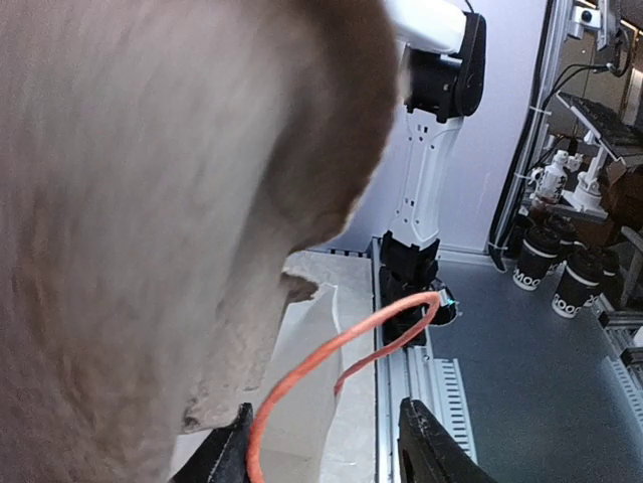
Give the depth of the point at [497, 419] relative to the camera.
414 millimetres from the camera.

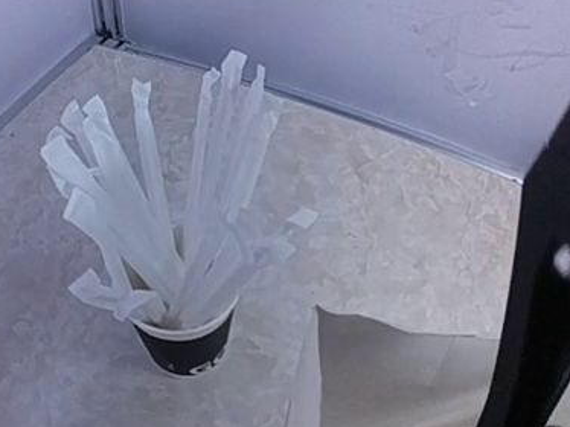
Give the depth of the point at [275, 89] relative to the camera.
702 millimetres from the camera.

